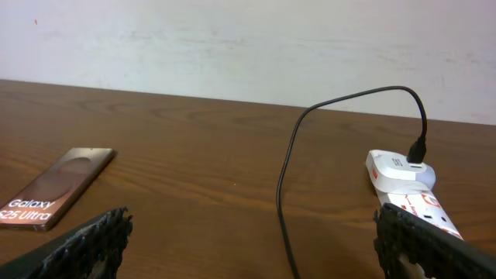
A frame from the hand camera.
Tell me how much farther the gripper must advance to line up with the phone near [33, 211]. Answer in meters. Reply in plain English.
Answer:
Projected onto the approach axis, the distance from the fingertips to the phone near [33, 211] comes to 0.165 meters.
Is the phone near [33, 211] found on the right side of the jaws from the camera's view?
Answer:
No
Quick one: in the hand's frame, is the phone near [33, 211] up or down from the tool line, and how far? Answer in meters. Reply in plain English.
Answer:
The up/down offset of the phone near [33, 211] from the tool axis, in the gripper's frame, is 0.136 meters down.
